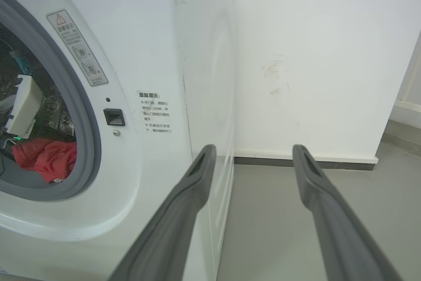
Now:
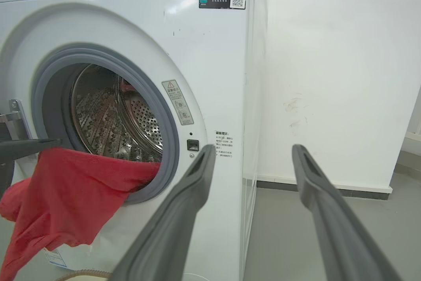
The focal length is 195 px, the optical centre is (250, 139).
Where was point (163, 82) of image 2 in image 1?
[48, 16]
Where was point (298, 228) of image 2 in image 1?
[280, 206]
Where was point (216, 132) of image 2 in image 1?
[140, 94]
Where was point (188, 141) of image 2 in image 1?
[106, 111]
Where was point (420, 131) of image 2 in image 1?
[407, 97]
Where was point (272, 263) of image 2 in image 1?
[251, 248]
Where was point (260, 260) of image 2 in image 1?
[238, 245]
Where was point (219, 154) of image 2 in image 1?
[152, 130]
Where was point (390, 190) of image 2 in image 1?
[376, 160]
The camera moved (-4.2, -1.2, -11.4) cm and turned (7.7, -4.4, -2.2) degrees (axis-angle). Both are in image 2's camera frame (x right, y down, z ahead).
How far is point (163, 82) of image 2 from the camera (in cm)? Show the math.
Match in image 1: (48, 16)
Lens distortion: too large to triangulate
Depth by eye ≈ 33.8 cm
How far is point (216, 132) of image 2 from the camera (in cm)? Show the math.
Match in image 1: (140, 94)
Lens distortion: small
Corrected for the turn = (140, 94) rotated by (-7.7, 4.4, 2.2) degrees = (162, 118)
Shift in x = 162 - 216 = -54 px
Pixels from centre = 162 - 250 = -88 px
Depth = (focal length × move right - pixels from centre × move ahead) / shift = (195 × (-4.2) - (-88) × (-11.4)) / (-54) = (-819 - 1003.2) / (-54) = -1822.2 / (-54) = 33.7 cm
